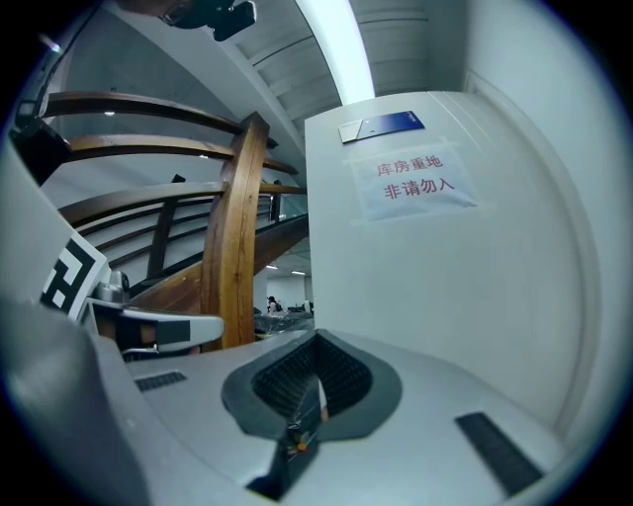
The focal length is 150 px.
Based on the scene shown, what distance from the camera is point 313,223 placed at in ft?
1.309

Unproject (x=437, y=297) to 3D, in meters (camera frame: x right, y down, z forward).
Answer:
(0.245, 0.090, 0.250)

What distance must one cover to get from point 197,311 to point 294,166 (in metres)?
1.253

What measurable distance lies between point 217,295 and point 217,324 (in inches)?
14.57

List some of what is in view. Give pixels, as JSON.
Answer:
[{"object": "key", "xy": [318, 399]}]

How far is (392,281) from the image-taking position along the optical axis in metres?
0.295

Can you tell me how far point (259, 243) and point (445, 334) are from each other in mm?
887

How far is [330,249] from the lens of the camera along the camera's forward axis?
1.191ft

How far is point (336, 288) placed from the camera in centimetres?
33.8

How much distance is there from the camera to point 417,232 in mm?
292

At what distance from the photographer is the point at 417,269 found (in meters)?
0.278

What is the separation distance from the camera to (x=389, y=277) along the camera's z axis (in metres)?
0.298

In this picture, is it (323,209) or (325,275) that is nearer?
(325,275)

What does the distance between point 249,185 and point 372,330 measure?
2.329 feet

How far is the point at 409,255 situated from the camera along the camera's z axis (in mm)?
290

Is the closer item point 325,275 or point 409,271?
point 409,271

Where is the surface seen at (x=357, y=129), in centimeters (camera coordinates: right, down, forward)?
(13.4, -41.6, 40.7)

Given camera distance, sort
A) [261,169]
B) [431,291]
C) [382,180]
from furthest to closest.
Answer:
[261,169] > [382,180] > [431,291]
